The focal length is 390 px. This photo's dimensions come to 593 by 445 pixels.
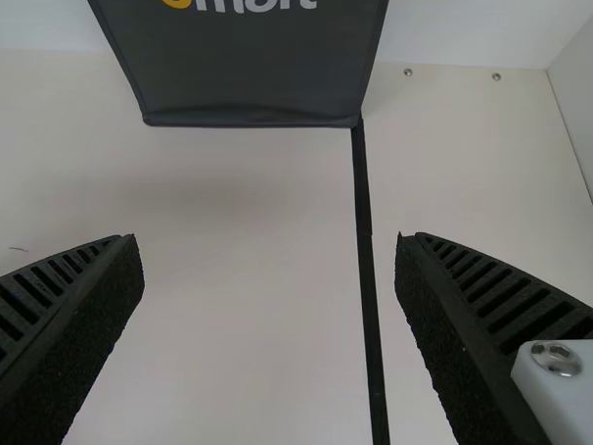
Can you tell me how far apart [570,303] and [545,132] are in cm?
58.9

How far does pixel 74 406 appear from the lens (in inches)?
3.13

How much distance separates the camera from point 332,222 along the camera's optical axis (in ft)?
1.568

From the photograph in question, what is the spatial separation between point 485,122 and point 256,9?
1.234 feet

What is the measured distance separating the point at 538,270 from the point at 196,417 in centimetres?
42.8

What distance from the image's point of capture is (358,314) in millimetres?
433

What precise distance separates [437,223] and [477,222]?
0.052 metres

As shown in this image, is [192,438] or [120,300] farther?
[192,438]

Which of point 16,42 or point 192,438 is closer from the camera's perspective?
point 192,438

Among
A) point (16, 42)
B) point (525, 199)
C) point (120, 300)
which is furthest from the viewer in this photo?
point (16, 42)

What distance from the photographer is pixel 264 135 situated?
52.8cm

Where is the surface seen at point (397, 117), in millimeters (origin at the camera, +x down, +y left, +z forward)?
(-152, -146, 553)

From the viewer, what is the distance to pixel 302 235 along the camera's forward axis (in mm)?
469

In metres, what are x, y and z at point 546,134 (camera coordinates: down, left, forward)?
(-0.128, -0.365, 0.555)

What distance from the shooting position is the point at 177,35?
0.390 meters

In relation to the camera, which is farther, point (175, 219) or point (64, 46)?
point (64, 46)

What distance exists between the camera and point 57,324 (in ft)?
0.250

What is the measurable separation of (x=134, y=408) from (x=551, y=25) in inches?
28.28

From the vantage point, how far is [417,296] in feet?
0.319

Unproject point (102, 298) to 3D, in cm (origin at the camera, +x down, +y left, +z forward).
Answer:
(1.8, 4.7, 9.2)

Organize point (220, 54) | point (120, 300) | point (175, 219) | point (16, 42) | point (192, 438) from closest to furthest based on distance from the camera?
1. point (120, 300)
2. point (192, 438)
3. point (220, 54)
4. point (175, 219)
5. point (16, 42)

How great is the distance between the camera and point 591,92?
0.518 meters
